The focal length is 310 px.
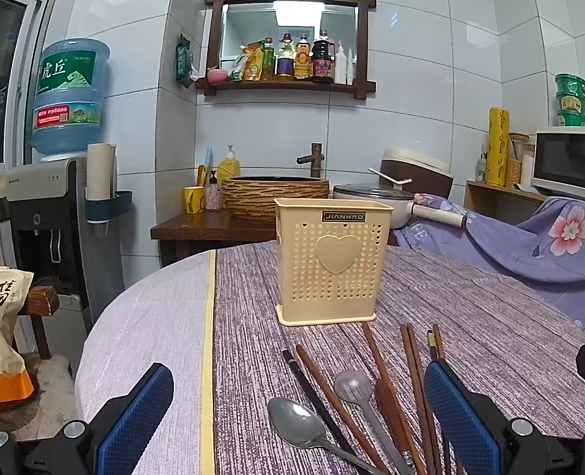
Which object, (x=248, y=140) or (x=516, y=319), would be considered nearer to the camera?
(x=516, y=319)

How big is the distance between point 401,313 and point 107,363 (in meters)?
0.391

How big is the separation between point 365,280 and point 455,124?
1277mm

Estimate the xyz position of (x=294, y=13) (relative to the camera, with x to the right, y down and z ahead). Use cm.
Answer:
(0.2, -106.0, 119.5)

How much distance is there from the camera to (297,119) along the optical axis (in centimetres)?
131.1

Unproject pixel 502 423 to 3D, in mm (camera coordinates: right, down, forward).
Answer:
(57, 48, 59)

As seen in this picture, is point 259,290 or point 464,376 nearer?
point 464,376

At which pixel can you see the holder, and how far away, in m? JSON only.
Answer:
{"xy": [332, 262], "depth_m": 0.375}

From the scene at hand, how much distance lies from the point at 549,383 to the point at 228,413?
0.352 metres

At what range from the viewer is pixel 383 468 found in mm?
173

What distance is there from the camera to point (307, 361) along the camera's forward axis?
306 millimetres

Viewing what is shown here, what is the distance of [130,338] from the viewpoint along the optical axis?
335 millimetres

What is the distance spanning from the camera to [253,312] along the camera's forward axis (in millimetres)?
418

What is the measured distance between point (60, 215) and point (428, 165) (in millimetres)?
1277

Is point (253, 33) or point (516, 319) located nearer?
point (516, 319)

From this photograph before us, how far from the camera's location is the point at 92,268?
0.847 metres

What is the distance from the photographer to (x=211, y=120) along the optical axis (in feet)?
4.312

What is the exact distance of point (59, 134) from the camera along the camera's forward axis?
2.391 ft
